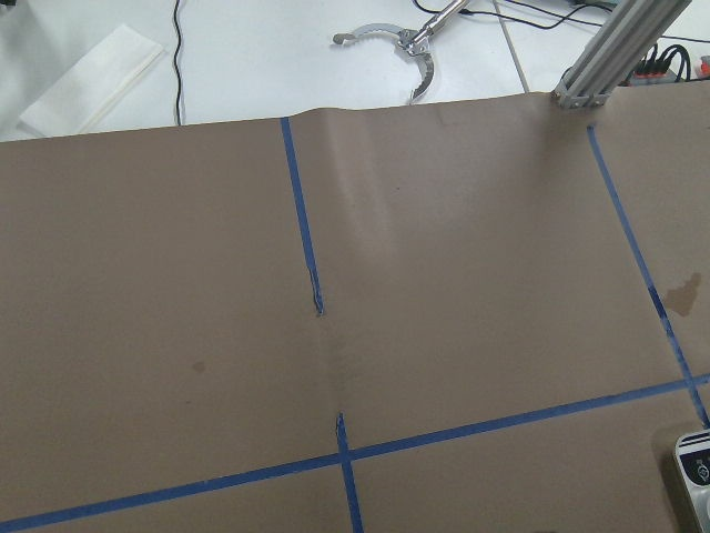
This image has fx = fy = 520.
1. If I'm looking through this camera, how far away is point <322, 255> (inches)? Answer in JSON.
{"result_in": 22.8}
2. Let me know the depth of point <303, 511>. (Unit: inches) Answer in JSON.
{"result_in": 19.3}
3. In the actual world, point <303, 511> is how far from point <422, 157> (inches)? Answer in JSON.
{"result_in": 16.5}
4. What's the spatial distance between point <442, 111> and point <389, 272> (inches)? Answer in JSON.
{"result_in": 9.3}
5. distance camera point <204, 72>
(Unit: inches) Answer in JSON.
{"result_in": 30.3}
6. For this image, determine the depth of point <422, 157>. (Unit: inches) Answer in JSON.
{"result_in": 25.2}
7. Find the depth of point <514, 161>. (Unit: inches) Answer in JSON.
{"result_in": 25.8}
